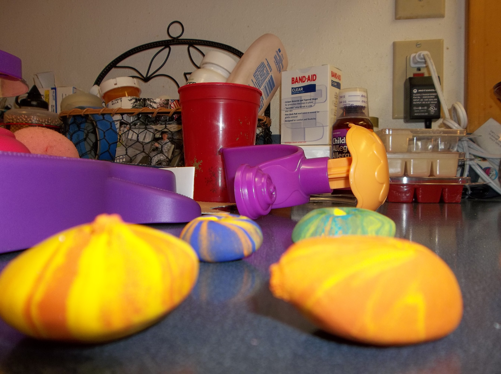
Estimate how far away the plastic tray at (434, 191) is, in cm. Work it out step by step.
Endpoints: (389, 181), (470, 182)
Actual size ≈ 10.8 cm
Apparent size = √((470 − 389)² + (182 − 181)²) = 81 px
Focal length ≈ 390 px
Depth = focal length × actual size ÷ apparent size = 390 × 10.8 ÷ 81 = 52.0 cm
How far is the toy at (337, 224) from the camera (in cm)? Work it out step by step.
Endpoints: (293, 229), (395, 224)
Actual size ≈ 3.3 cm
Apparent size = √((395 − 293)² + (229 − 224)²) = 102 px
Depth = focal length × actual size ÷ apparent size = 390 × 3.3 ÷ 102 = 12.6 cm
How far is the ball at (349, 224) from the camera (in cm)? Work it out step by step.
Endpoints: (293, 229), (395, 224)
Actual size ≈ 3.2 cm
Apparent size = √((395 − 293)² + (229 − 224)²) = 102 px
Depth = focal length × actual size ÷ apparent size = 390 × 3.2 ÷ 102 = 12.2 cm
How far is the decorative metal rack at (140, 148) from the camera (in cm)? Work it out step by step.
Endpoints: (62, 119), (270, 121)
Actual size ≈ 28.5 cm
Apparent size = √((270 − 62)² + (121 − 119)²) = 208 px
Depth = focal length × actual size ÷ apparent size = 390 × 28.5 ÷ 208 = 53.4 cm
